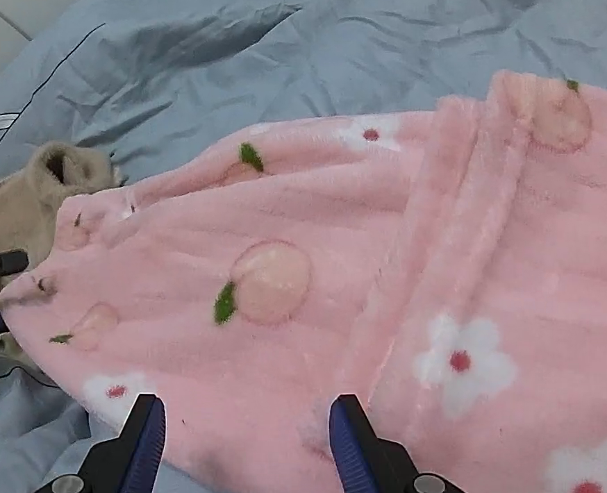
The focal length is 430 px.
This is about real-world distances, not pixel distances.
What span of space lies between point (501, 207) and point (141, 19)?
52.5 cm

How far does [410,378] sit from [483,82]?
0.24 metres

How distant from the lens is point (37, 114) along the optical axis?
0.51 meters

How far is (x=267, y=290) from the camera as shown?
175 millimetres

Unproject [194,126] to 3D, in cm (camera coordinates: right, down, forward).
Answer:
(-11.9, -13.9, 46.4)

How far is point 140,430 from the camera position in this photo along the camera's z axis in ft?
0.30

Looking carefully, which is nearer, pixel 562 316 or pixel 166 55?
pixel 562 316

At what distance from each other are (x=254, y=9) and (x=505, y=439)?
0.51 metres

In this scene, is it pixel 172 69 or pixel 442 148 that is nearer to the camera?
pixel 442 148

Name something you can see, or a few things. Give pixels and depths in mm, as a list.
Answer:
- pink fleece garment [489,298]: 128 mm

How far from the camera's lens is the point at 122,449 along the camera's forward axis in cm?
8.4

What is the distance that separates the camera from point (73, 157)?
43.5 centimetres

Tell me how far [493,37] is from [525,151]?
224 mm

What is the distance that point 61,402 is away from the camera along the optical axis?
26.6 cm

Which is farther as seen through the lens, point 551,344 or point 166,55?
point 166,55

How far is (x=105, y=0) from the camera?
1.662 feet

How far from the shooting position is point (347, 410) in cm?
10.8

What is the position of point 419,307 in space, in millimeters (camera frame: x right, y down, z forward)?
(38, 19, 135)
